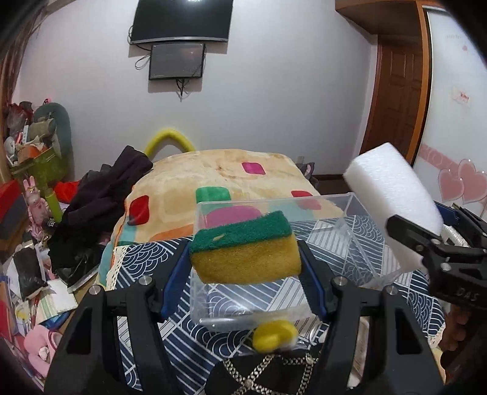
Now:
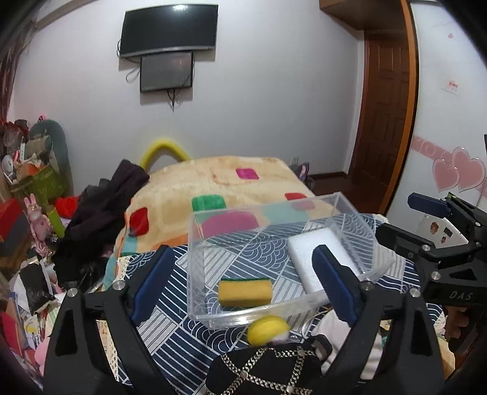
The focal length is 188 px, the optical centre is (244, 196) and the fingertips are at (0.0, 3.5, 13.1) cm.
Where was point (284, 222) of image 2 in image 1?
[292, 220]
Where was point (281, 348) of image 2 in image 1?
[289, 355]
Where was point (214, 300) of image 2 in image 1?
[217, 300]
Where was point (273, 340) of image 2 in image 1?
[281, 347]
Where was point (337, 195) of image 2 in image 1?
[351, 195]
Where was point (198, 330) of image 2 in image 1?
[198, 331]
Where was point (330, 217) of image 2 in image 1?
[341, 218]
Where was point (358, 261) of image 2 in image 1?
[369, 265]
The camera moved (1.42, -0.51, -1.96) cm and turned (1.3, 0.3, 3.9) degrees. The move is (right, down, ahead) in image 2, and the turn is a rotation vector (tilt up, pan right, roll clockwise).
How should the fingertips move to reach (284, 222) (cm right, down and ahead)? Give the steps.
Match in image 1: (292, 220)
Lens distortion: too large to triangulate
Depth by eye: about 30.9 cm
Right of the camera: about 6.7 cm
Down from the camera: about 4.4 cm
Offset = (right, down, depth) - fingertips = (6.7, 4.4, 30.9) - (0.0, 3.5, 13.1) = (6.7, 0.9, 17.8) cm
Between the fingers? no
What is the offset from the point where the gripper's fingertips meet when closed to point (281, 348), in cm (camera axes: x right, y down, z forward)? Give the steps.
Match in image 1: (289, 355)
Lens distortion: too large to triangulate
Depth by eye: about 14.9 cm
Right of the camera: about 4.0 cm
Down from the camera: about 16.5 cm
Offset = (right, down, depth) - fingertips = (4.0, 16.5, 14.9) - (0.0, 3.5, 13.1) = (4.0, 13.0, 1.8) cm
Between the fingers? no
